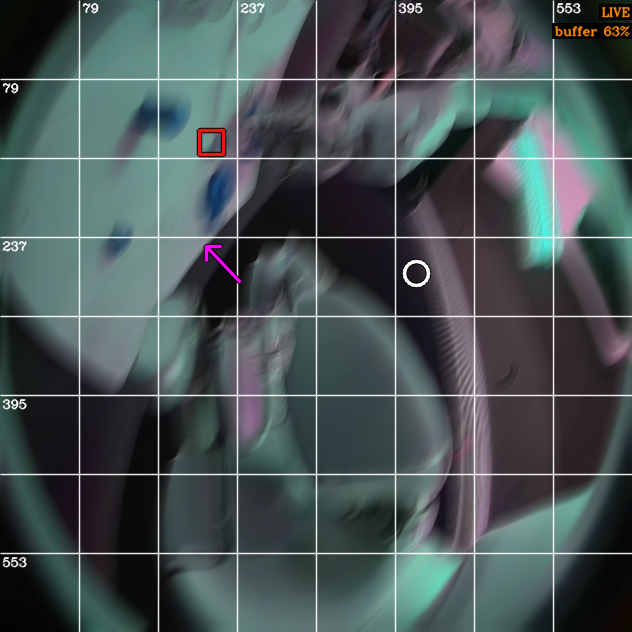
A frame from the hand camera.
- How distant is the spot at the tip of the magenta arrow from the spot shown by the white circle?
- 161.1 cm
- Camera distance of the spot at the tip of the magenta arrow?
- 29.3 cm
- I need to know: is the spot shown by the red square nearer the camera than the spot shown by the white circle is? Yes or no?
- yes
